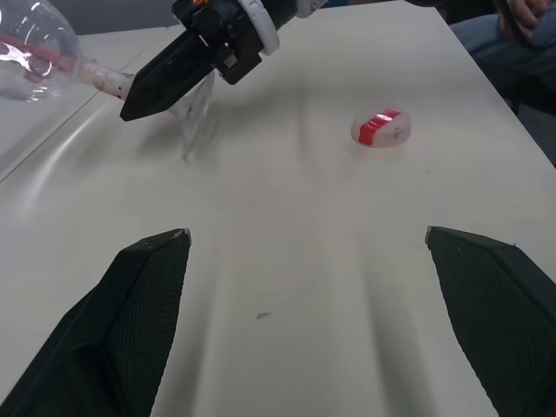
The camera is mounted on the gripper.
**Question:** I want to know how far point (101, 294) is from the camera.
**Answer:** 6.5 cm

**Question:** I want to know how far point (118, 400) is from the camera.
**Answer:** 6.2 cm

**Question:** I want to know how far point (371, 289) is from the camera.
**Answer:** 16.5 cm

**Question:** I want to know how far point (110, 272) is from the camera.
**Answer:** 7.1 cm

**Question:** I want to know how far point (351, 210) is from the camera.
**Answer:** 20.4 cm

**Question:** I want to know how far point (25, 37) is from the camera.
**Answer:** 20.8 cm

